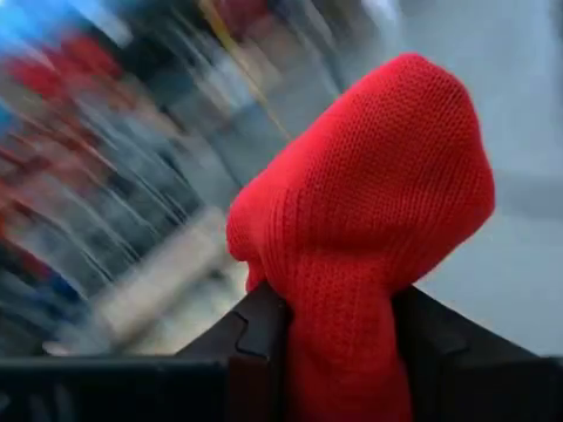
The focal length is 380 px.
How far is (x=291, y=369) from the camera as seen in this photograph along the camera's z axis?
7.8cm

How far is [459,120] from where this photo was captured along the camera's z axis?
0.253 ft

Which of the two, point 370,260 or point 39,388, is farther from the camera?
point 370,260

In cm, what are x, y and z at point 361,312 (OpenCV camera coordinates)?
(1.6, 2.0, 7.4)

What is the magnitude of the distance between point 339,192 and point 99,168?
217.0 centimetres

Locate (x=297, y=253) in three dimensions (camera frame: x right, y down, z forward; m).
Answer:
(0.003, 0.009, 0.077)

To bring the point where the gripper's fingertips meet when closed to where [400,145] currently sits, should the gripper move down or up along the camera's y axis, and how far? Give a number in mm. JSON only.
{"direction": "up", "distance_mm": 32}

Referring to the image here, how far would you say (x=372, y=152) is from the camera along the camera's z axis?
7.5 centimetres

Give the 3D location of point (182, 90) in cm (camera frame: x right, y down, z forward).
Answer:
(-54.3, -66.0, 209.5)

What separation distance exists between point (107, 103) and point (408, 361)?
2.174m

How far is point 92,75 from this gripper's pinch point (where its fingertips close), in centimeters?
214.5

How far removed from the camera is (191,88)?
6.925 ft

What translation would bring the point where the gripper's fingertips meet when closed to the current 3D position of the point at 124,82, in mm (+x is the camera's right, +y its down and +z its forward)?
(-821, -682, 1861)

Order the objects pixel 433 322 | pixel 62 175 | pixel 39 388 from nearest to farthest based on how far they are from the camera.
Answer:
1. pixel 39 388
2. pixel 433 322
3. pixel 62 175

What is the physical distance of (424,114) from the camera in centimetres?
7.6

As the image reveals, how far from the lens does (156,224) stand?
2.178 m

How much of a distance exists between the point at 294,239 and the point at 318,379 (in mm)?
28

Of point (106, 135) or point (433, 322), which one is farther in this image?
point (106, 135)

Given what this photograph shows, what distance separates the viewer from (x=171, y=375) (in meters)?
0.035

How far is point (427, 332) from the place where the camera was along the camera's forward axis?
0.065m

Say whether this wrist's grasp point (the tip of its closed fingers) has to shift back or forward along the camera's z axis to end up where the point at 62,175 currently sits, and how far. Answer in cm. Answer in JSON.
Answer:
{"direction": "forward", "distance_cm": 183.2}

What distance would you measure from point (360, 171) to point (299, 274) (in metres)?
0.024

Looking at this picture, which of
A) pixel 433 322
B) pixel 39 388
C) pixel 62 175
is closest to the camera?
pixel 39 388

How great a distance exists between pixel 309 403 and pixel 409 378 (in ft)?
0.069

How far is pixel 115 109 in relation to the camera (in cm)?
197.7

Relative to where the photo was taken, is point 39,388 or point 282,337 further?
point 282,337
